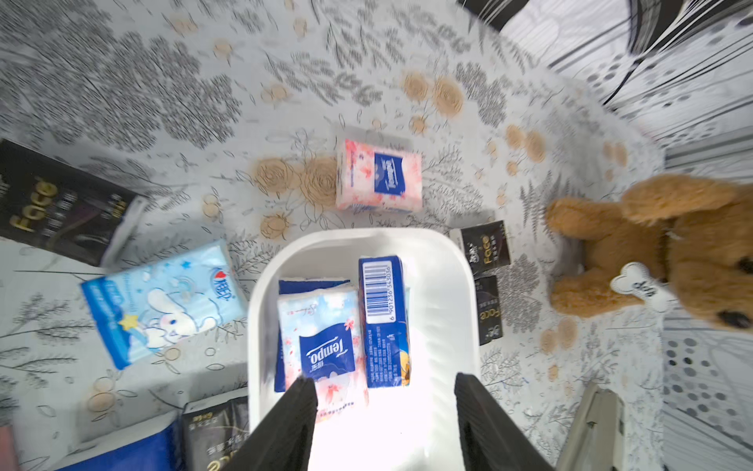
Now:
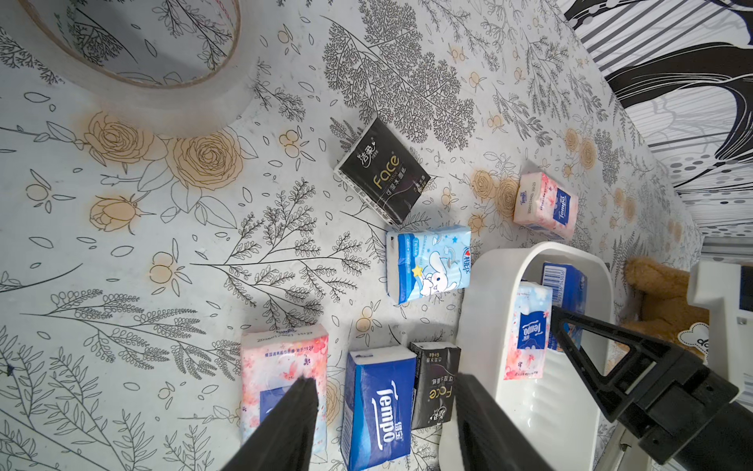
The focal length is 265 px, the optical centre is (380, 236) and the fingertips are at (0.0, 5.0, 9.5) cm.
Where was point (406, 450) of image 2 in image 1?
out of view
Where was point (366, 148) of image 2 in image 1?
out of view
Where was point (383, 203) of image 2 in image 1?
[49, 248]
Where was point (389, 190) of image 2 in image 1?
[49, 230]
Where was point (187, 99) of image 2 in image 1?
out of view
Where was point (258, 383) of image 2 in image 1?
out of view
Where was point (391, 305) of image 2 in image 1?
[147, 364]
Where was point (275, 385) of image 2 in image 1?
out of view
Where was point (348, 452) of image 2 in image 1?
out of view
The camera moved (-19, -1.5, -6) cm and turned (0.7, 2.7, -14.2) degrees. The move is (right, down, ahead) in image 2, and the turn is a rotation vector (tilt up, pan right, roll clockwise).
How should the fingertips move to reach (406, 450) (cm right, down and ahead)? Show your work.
In image 1: out of view, so can't triangulate
Depth by eye ≈ 20.7 cm
Right of the camera ≈ 2.1 cm
Down from the camera ≈ 15.6 cm
From the fingertips = (right, down, depth) - fingertips = (2.1, 15.6, 20.7) - (0.0, 5.0, 9.5) = (2.1, 10.6, 11.2) cm
Between the fingers? no
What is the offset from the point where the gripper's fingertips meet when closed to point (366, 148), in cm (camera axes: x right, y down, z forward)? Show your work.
In image 1: out of view, so can't triangulate
Depth by eye ≈ 18.8 cm
Right of the camera ≈ -1.0 cm
Down from the camera ≈ -5.9 cm
From the fingertips = (right, down, depth) - fingertips = (-1.0, -5.9, 18.8) - (0.0, 5.0, 9.5) = (-1.0, -10.9, 9.3) cm
Between the fingers? no
